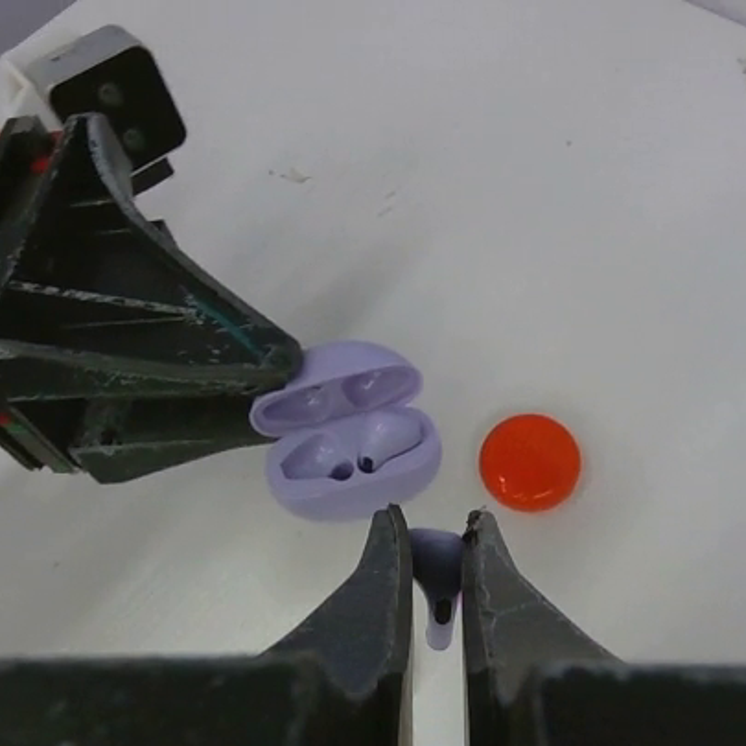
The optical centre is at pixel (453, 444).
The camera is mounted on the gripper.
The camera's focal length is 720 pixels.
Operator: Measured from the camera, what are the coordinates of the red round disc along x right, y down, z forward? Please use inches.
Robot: (1.4, 0.3, 13.5)
